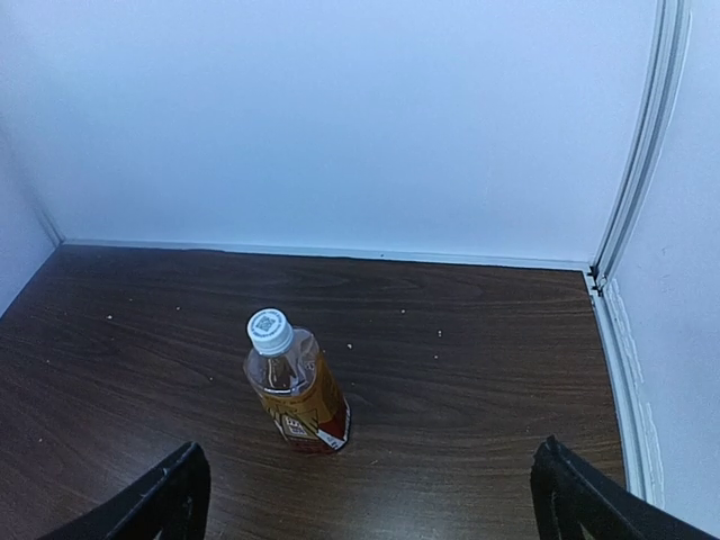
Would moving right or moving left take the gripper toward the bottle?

Left.

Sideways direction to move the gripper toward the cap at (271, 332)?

Left.

